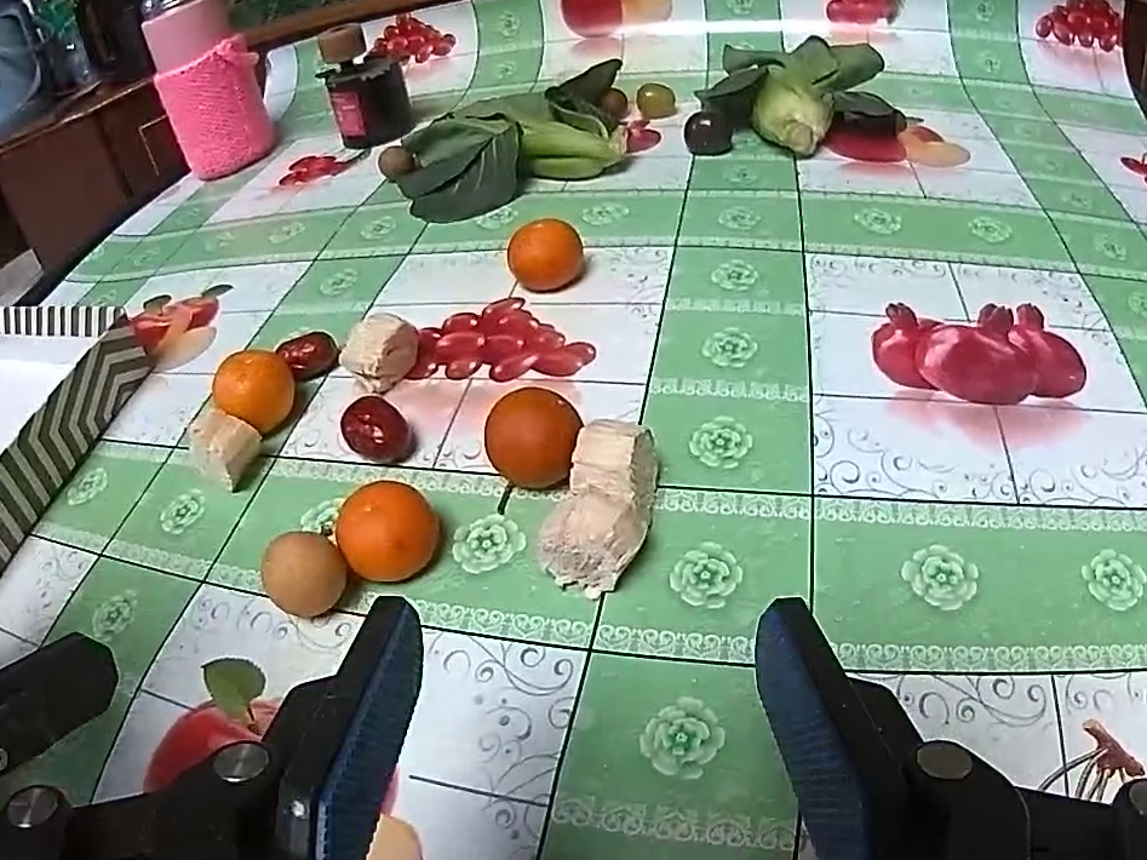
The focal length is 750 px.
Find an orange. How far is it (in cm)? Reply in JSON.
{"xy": [384, 531], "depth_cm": 20.9}
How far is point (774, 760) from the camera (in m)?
0.163
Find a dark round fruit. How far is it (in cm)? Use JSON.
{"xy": [706, 132], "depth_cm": 40.1}
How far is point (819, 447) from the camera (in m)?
0.236
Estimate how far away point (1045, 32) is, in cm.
44.2
